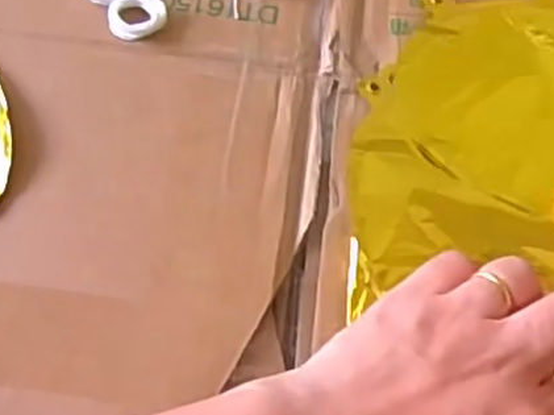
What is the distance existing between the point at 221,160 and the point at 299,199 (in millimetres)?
41

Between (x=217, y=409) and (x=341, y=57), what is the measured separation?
0.670 feet

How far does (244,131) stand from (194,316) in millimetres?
93

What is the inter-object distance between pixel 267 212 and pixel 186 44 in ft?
0.336

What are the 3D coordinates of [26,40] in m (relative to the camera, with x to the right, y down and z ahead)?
(-0.130, -0.086, 0.405)

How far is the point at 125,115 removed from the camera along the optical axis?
0.384 m

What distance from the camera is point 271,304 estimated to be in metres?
0.356

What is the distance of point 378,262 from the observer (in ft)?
1.179

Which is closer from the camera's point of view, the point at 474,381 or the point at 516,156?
the point at 474,381

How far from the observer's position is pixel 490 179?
14.88 inches

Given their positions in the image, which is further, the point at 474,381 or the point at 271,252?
the point at 271,252

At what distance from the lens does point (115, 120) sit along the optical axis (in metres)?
0.382

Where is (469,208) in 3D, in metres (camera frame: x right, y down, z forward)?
(0.086, -0.001, 0.372)

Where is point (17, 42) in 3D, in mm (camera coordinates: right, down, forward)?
(-135, -85, 405)

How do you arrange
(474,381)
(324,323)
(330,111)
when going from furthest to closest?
1. (330,111)
2. (324,323)
3. (474,381)

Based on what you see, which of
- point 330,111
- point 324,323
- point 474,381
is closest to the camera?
point 474,381

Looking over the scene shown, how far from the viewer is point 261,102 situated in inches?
15.60

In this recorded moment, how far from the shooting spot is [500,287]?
30.9 cm

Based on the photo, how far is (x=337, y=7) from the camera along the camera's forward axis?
1.395 ft

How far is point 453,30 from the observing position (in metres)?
0.415

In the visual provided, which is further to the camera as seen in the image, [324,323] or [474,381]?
[324,323]

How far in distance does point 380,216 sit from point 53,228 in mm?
147

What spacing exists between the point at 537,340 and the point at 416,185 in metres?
0.101
